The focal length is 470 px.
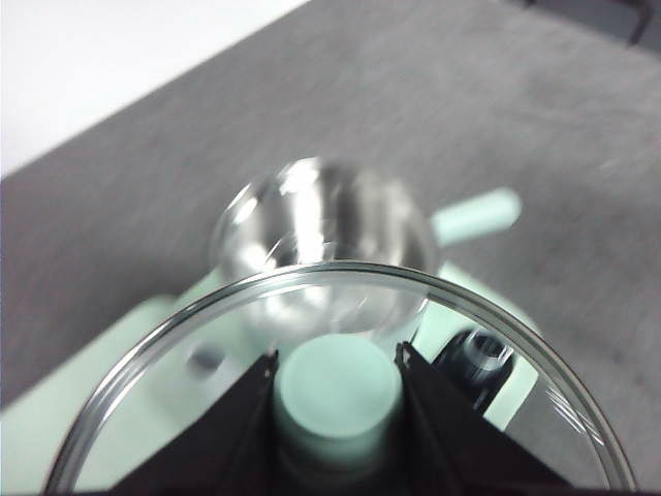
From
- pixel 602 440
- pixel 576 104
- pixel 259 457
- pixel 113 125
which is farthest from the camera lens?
pixel 576 104

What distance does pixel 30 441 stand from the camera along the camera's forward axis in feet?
0.975

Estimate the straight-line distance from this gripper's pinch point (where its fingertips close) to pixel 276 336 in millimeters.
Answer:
70

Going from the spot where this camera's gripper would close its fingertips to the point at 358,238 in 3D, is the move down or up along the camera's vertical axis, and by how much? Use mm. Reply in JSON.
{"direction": "up", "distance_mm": 38}

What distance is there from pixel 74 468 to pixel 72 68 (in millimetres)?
539

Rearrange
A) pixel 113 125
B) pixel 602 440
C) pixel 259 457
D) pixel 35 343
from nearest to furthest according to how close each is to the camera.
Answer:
pixel 259 457 < pixel 602 440 < pixel 35 343 < pixel 113 125

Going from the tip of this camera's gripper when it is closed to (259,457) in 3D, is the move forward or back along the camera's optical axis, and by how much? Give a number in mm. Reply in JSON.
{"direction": "back", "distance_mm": 33}

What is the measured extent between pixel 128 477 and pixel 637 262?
0.539m

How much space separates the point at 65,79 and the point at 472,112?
494 mm

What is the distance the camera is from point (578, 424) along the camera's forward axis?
0.144m

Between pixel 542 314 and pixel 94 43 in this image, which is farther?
pixel 94 43

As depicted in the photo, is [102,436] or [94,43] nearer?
[102,436]

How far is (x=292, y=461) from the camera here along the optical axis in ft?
0.323

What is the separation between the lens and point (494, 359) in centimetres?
34.9

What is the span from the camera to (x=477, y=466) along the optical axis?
0.071 meters

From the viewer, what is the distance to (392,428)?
0.322 feet

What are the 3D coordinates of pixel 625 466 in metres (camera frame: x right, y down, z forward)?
(0.079, 0.060, 0.129)

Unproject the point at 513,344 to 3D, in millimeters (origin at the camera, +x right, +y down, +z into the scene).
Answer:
(60, 33, 162)

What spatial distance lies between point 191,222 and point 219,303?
360mm

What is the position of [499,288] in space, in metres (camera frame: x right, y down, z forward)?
(0.160, 0.040, 0.468)

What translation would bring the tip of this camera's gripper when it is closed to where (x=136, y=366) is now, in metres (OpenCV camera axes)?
(-0.066, 0.008, 0.029)

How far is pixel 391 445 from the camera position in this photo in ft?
0.324

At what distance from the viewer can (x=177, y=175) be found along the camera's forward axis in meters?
0.544

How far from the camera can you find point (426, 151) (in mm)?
574

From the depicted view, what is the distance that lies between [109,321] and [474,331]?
0.325 m

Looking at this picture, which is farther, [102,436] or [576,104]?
[576,104]

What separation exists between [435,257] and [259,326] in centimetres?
16.7
